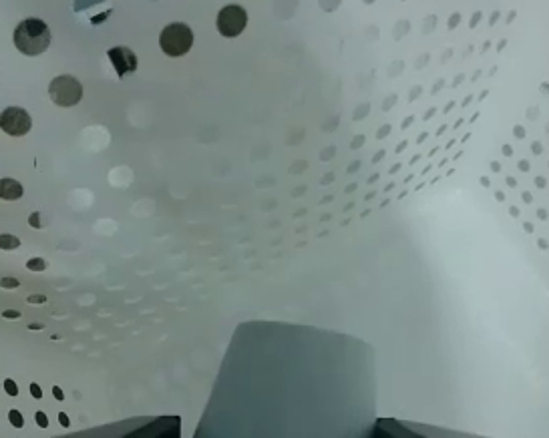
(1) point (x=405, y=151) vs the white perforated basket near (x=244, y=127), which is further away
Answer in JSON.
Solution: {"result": "point (x=405, y=151)"}
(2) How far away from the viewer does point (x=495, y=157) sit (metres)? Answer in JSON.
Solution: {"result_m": 0.185}
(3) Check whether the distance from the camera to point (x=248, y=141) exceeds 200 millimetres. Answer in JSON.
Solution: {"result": false}
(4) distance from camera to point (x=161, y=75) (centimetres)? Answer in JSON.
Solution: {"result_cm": 8.3}
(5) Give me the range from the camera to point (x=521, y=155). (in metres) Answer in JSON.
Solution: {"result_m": 0.166}
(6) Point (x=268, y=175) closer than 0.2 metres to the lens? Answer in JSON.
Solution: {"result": true}
